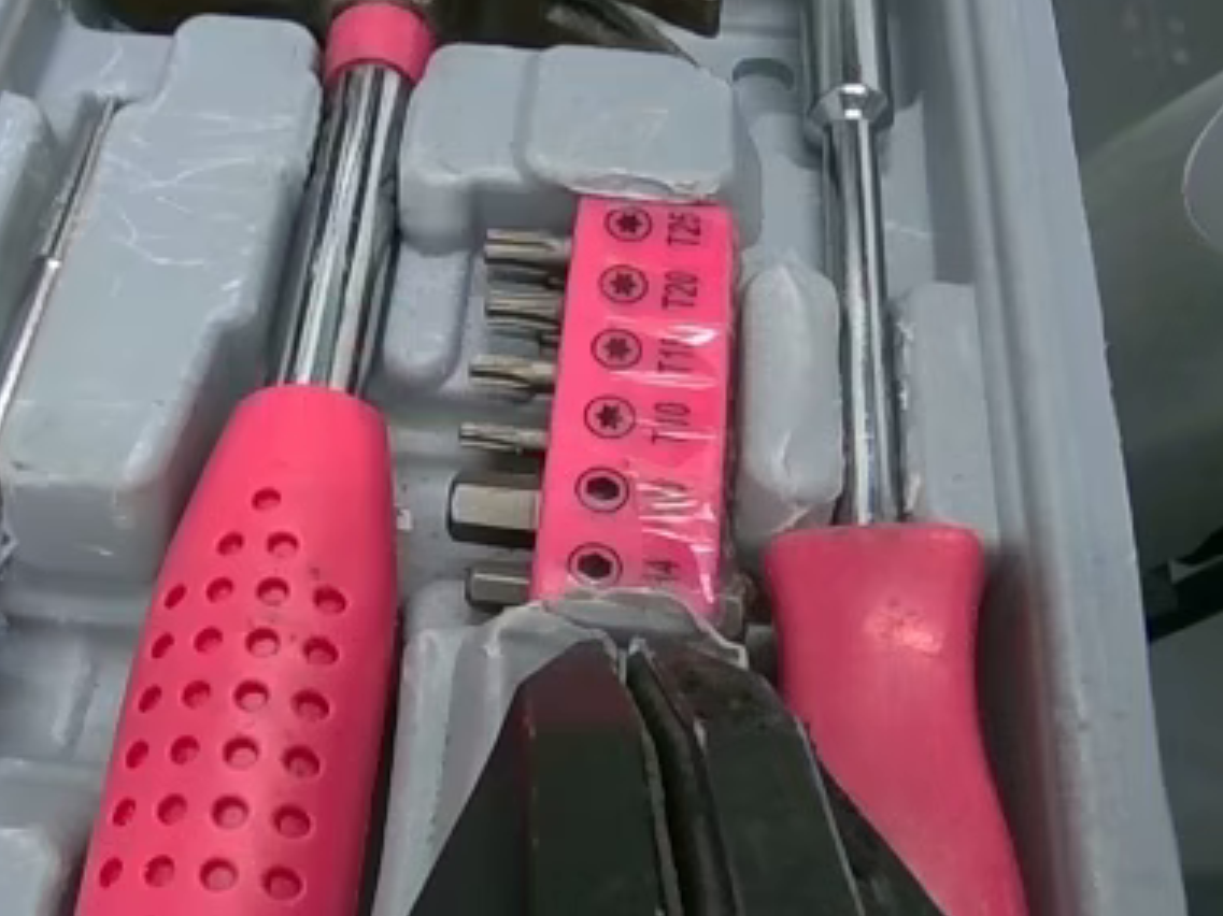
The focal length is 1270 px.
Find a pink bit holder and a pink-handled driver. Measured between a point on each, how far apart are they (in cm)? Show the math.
Pink bit holder: at (643, 398), depth ≈ 12.0 cm
Pink-handled driver: at (889, 649), depth ≈ 10.3 cm
Difference across the image ≈ 2.9 cm
Depth difference = 12.0 − 10.3 = 1.7 cm
Distance = √(difference across the image² + depth difference²) = √(2.9² + 1.7²) = 3.4 cm
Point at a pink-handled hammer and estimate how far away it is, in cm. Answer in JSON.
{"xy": [288, 753], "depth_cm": 9.9}
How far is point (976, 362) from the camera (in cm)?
12.7
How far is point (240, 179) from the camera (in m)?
0.129
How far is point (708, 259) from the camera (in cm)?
12.6
